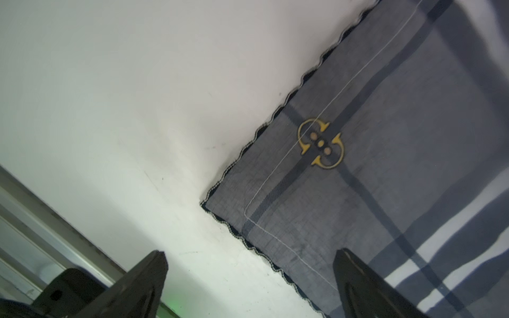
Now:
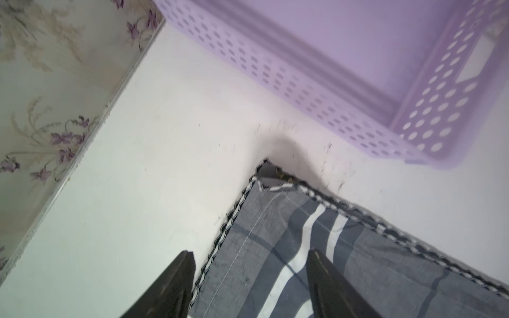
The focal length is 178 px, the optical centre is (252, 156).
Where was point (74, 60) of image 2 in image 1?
out of view
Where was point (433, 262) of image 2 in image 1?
out of view
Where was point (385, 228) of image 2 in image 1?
out of view
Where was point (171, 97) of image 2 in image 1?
out of view
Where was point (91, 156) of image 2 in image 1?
out of view
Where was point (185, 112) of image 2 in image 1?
out of view
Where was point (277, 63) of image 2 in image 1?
out of view
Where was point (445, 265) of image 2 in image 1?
out of view
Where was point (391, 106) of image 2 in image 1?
out of view
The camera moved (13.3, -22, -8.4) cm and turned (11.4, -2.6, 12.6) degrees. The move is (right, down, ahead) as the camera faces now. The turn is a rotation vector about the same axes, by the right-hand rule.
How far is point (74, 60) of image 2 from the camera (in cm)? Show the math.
Match in image 1: out of view, so can't triangulate
Estimated depth ≈ 21.4 cm
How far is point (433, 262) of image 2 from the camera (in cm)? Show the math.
Match in image 1: out of view, so can't triangulate
Estimated depth ≈ 21.8 cm
